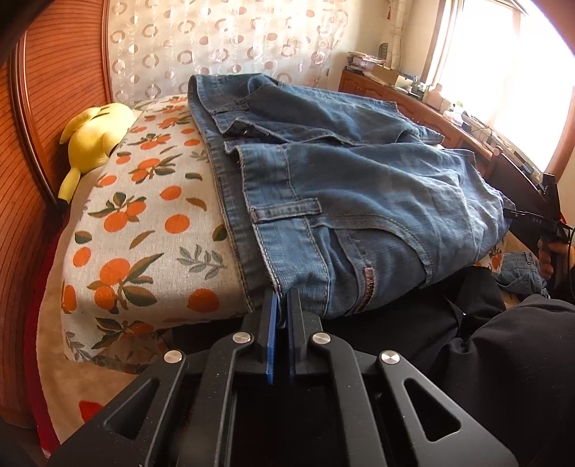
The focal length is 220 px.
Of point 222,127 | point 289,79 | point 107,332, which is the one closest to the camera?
point 107,332

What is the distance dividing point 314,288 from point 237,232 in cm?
6.6

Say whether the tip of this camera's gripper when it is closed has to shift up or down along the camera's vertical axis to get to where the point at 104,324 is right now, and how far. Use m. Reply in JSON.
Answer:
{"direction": "down", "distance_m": 0.028}

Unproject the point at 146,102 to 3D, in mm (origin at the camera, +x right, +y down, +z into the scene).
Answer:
(-807, -828, 937)

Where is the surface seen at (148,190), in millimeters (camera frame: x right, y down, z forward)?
(-125, -48, 176)

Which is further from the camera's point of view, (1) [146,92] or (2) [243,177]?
(1) [146,92]

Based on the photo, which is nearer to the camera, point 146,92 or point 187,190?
point 187,190

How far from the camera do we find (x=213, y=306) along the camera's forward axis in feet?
0.44

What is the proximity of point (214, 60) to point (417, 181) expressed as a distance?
81.16 inches

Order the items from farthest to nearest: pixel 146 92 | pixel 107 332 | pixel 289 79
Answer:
pixel 289 79
pixel 146 92
pixel 107 332

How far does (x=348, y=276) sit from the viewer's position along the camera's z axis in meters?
0.14

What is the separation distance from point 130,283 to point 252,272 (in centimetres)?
8.5

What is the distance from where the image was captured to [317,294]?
13.4 centimetres

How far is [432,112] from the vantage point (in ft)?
3.60

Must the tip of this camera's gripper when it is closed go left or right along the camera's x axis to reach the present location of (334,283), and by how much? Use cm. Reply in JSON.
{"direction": "right", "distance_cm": 3.4}

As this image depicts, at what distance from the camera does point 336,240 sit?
156 mm

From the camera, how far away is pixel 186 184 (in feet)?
0.61

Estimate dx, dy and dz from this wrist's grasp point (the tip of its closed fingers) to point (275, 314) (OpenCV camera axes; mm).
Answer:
(-3, -3, -36)

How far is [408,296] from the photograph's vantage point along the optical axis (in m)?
0.18

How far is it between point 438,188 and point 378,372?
0.22 metres

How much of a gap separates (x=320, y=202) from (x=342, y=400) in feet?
0.48

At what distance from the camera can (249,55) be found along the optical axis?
4.754 feet

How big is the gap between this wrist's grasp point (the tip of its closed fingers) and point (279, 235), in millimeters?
45

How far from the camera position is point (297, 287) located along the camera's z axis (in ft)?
0.42

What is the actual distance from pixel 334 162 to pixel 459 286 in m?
0.21

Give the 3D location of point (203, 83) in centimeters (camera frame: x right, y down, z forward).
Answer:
(-13.6, -27.2, 29.1)
